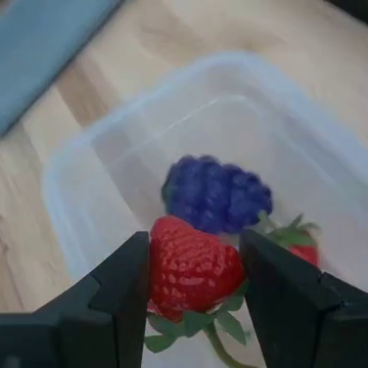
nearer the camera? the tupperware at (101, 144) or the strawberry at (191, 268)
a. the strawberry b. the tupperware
a
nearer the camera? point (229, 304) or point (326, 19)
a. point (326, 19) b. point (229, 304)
b
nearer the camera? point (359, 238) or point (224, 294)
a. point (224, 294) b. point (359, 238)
a
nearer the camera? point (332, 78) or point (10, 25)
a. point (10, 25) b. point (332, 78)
b
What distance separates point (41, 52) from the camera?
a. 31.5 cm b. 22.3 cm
a
